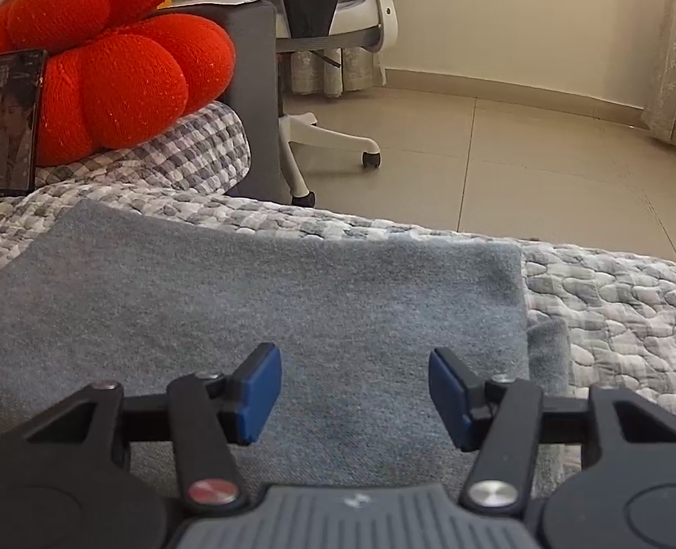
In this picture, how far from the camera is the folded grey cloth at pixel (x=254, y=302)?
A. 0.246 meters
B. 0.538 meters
A. 0.246 meters
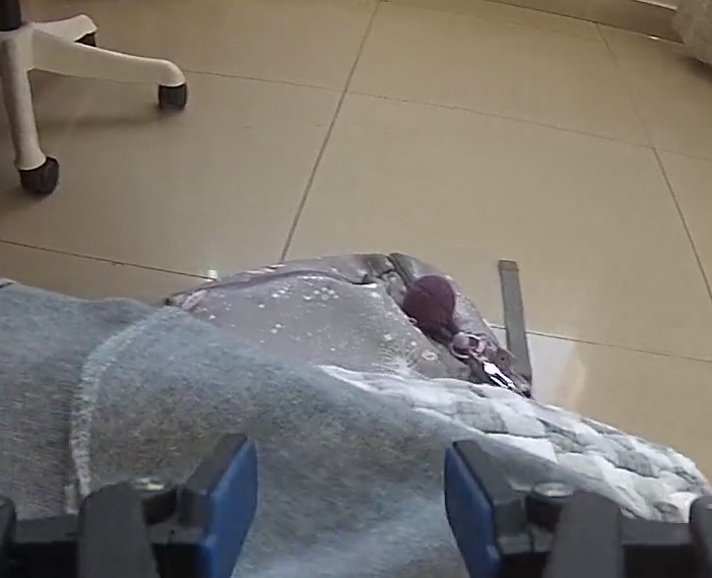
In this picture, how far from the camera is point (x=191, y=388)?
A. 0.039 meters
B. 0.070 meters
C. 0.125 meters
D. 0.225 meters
D. 0.225 meters
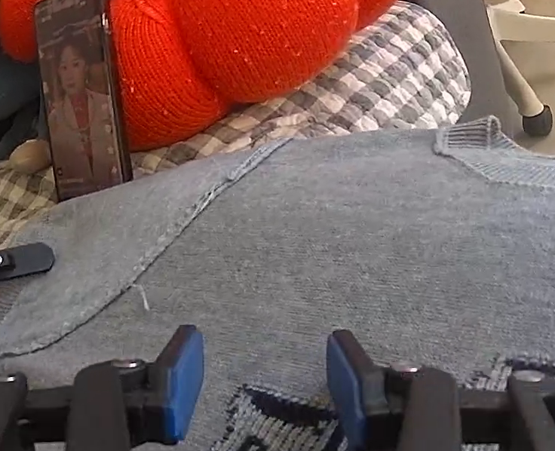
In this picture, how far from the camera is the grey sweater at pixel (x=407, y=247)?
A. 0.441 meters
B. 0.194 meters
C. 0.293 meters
B. 0.194 meters
